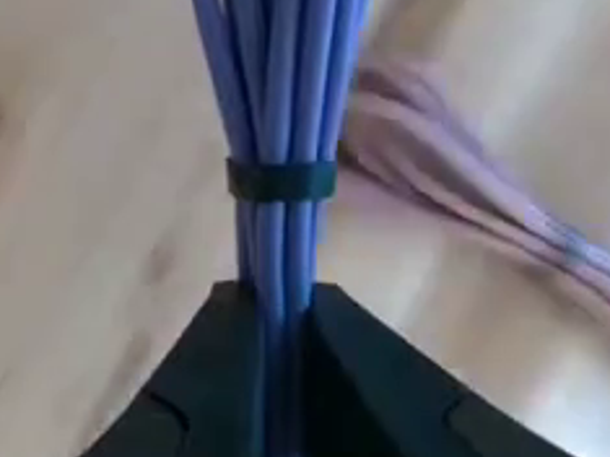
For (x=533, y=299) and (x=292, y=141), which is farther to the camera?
(x=533, y=299)

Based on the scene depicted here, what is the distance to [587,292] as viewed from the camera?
23.4cm

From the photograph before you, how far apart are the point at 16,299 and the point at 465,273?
10.9 centimetres

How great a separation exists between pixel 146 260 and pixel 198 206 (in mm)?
16

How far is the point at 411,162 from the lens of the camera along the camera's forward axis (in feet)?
0.63

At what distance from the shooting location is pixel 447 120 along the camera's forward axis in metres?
0.20

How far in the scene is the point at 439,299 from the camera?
8.44 inches

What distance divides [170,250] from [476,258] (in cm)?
8.0

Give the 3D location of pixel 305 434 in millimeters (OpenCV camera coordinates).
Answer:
(0, 22, 94)

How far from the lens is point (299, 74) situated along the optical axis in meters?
0.10

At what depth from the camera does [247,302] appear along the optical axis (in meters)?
0.10

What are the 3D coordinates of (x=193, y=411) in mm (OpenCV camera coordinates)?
(-9, 15, 71)

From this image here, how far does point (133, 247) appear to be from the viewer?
177 mm

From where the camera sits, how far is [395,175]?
0.19m

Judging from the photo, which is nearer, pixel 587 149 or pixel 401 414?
pixel 401 414

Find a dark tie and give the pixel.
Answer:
[276,177]
